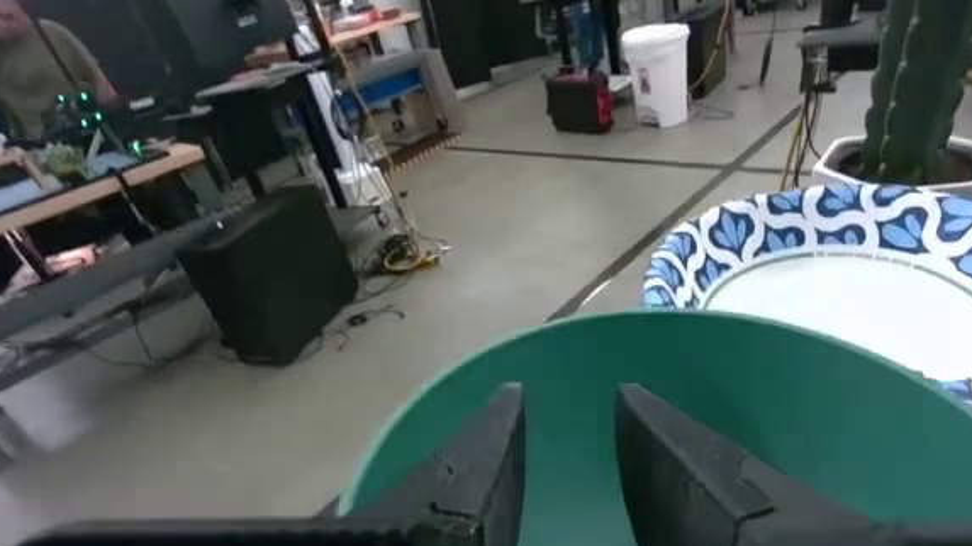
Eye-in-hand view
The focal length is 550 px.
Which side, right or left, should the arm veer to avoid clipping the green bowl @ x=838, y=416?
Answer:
Left
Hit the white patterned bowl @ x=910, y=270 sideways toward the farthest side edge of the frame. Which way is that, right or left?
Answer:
Left
